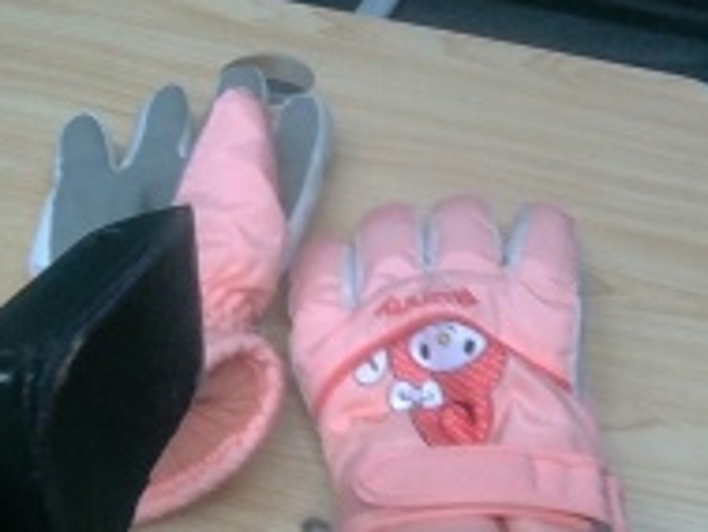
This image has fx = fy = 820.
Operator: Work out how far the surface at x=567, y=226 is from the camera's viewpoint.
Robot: Close to 0.300 m.
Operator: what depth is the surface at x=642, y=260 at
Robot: 0.345 m from the camera.
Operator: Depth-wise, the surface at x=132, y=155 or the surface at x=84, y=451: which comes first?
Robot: The nearer one is the surface at x=84, y=451.
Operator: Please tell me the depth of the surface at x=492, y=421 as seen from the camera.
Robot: About 0.236 m.
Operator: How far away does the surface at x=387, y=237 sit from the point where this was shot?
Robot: Close to 0.297 m.
